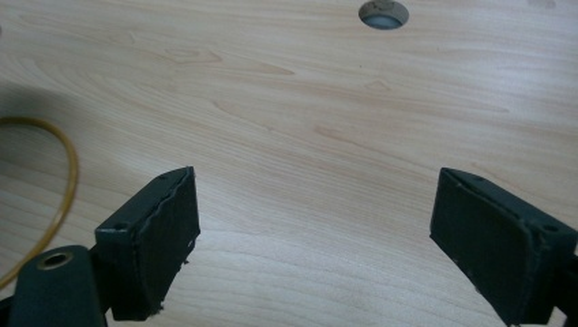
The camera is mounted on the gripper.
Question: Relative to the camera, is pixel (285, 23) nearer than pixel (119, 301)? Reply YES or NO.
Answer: NO

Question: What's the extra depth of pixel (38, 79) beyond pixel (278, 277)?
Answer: Approx. 97 mm

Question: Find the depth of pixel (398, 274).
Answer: Approx. 186 mm

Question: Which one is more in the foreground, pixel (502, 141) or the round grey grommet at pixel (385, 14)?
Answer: Pixel (502, 141)

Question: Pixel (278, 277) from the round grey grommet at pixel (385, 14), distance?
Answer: Approx. 275 mm

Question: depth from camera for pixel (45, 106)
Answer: Approx. 269 mm

